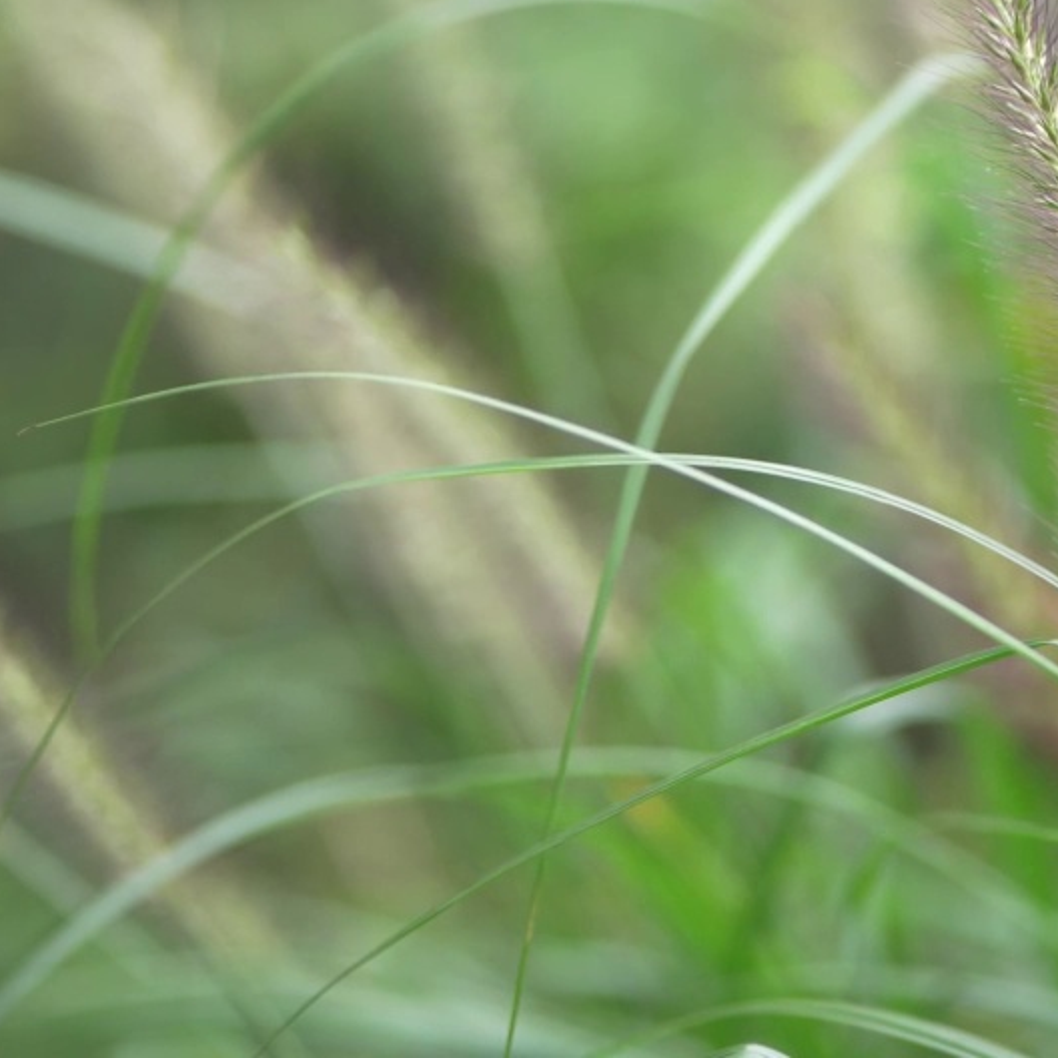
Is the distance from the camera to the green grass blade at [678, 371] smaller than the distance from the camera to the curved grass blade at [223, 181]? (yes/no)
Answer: Yes
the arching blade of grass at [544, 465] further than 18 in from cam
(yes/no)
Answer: No
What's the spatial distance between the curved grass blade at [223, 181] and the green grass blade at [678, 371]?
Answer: 3.5 in
